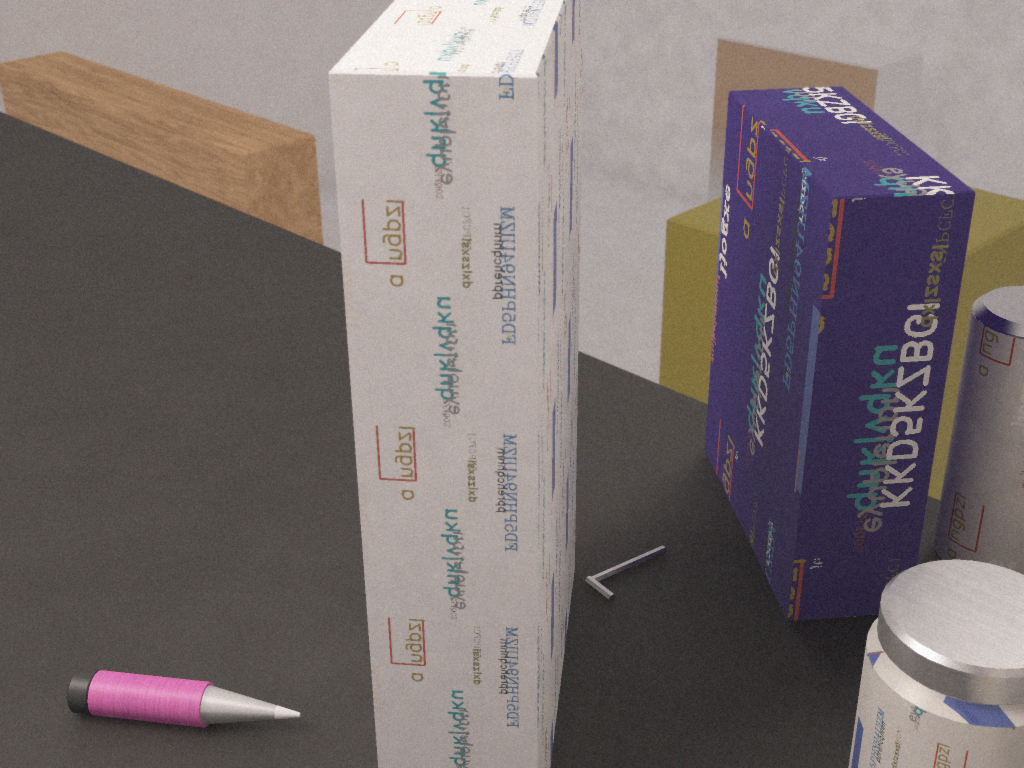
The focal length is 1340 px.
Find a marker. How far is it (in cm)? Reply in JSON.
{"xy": [164, 700], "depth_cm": 54.1}
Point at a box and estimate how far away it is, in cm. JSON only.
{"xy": [830, 341], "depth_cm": 54.2}
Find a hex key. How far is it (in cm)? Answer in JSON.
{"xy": [619, 569], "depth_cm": 63.9}
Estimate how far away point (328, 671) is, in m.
0.579
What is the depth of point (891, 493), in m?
0.580
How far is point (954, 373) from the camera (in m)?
1.722
